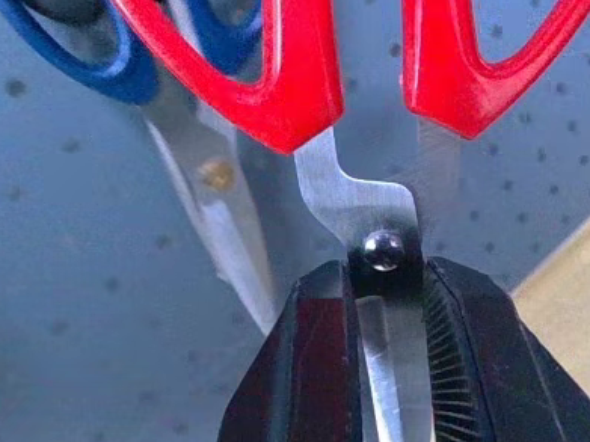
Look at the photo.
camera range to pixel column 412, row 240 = 9.9 cm
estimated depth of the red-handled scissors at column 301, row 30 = 8.5 cm
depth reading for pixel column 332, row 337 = 7.5 cm
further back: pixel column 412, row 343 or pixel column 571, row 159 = Pixel column 571, row 159
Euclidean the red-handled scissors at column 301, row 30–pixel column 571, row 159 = 28.4 cm
